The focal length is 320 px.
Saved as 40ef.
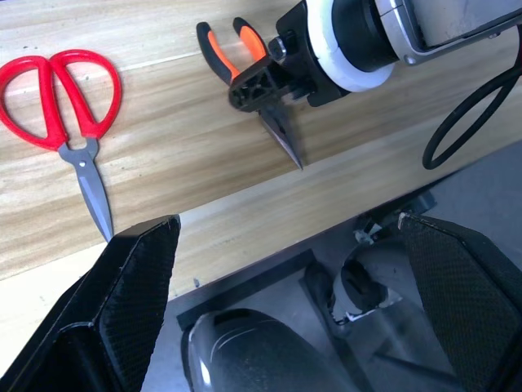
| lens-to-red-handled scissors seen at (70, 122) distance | 25.4 centimetres |
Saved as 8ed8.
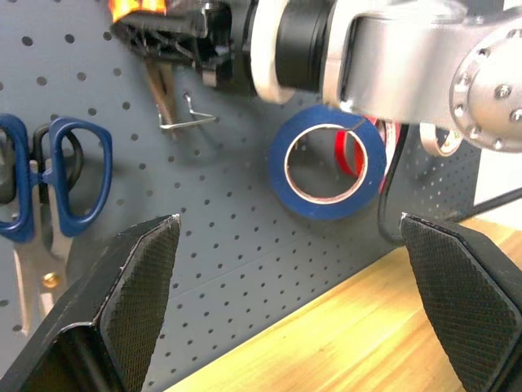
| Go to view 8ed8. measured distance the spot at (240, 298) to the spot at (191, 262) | 9.0 centimetres |
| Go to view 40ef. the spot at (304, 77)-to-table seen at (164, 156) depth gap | 6.1 centimetres |
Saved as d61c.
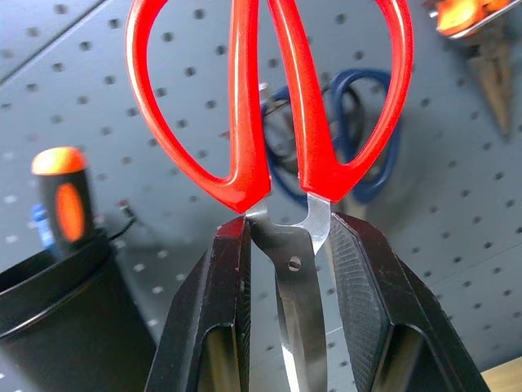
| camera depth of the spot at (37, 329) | 18.2 centimetres |
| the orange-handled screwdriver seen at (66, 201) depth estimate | 18.8 centimetres |
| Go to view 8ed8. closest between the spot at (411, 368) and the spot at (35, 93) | the spot at (35, 93) |
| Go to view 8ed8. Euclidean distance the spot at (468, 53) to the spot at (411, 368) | 31.5 centimetres |
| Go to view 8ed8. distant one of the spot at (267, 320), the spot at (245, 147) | the spot at (267, 320) |
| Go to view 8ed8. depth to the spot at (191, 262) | 32.9 centimetres |
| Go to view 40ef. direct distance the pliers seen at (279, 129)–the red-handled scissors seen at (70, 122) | 17.0 centimetres |
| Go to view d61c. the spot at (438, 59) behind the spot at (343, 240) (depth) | 12.4 centimetres |
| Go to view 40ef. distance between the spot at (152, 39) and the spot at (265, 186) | 17.7 centimetres |
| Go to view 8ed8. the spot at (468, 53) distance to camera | 13.3 centimetres |
